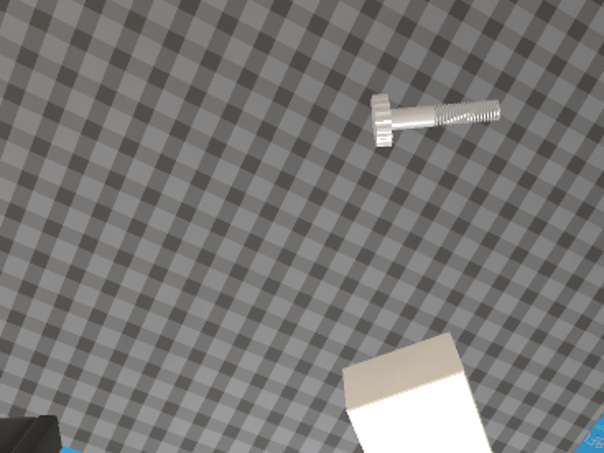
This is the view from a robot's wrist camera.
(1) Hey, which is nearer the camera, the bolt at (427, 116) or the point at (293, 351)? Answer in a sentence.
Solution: Between the bolt at (427, 116) and the point at (293, 351), the one closer to the camera is the bolt at (427, 116).
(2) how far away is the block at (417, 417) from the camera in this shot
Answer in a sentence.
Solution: Measured from the camera, the block at (417, 417) is 0.369 m away.
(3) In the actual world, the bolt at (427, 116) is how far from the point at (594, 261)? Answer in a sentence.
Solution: Measured in 3D, the distance from the bolt at (427, 116) to the point at (594, 261) is 0.127 m.
